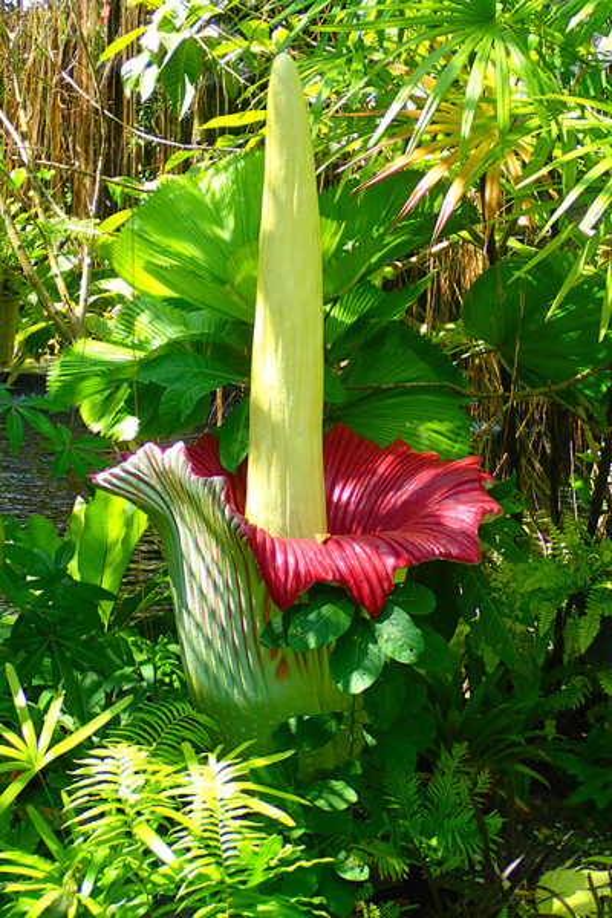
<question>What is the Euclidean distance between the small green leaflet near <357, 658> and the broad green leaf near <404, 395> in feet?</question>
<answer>roughly 3.6 ft</answer>
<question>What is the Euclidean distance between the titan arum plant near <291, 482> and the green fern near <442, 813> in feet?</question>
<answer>roughly 3.1 ft</answer>
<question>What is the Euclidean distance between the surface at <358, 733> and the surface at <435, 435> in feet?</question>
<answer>roughly 3.1 ft</answer>
